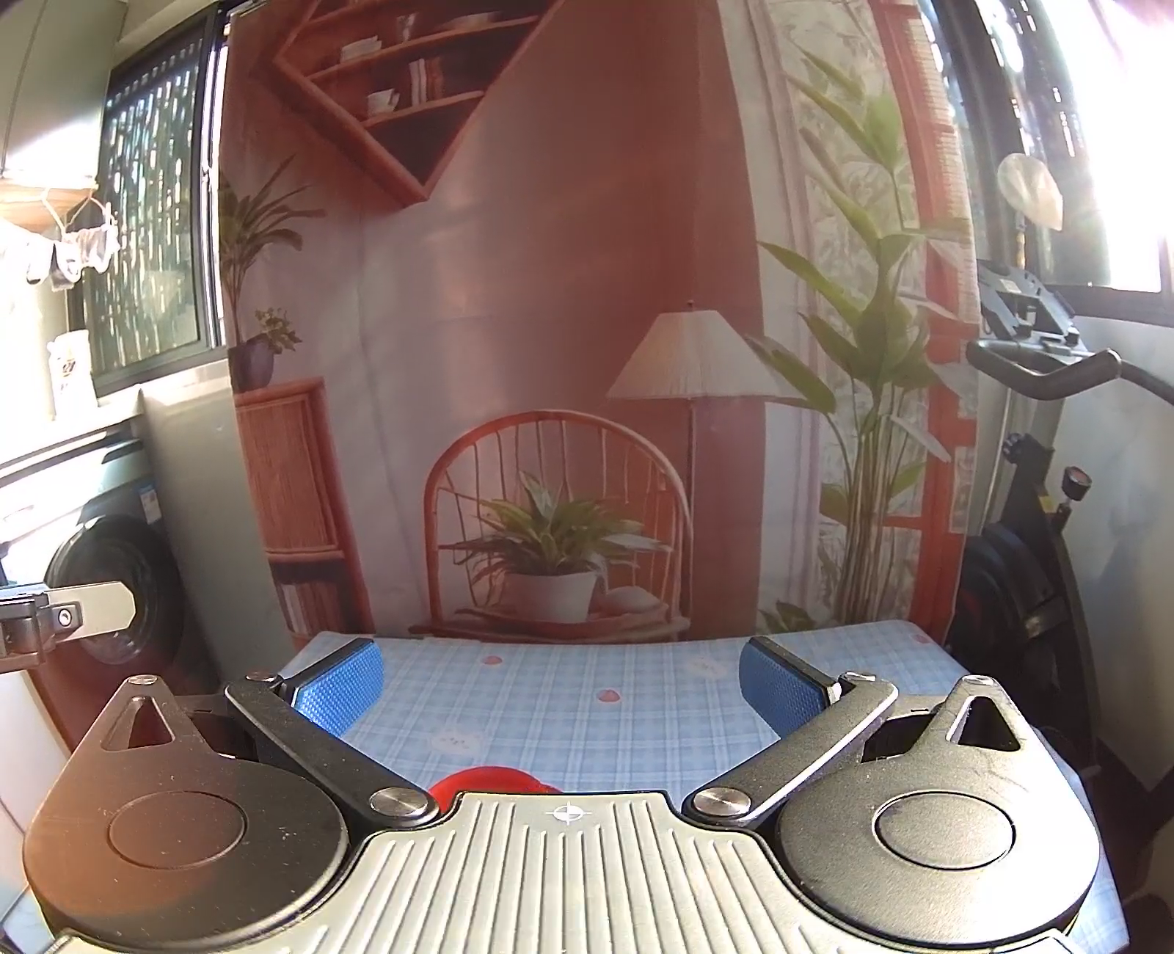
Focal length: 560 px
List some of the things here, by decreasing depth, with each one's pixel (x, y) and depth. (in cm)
1. printed backdrop curtain: [713, 259]; 67.6 cm
2. blue checkered tablecloth: [672, 718]; 59.2 cm

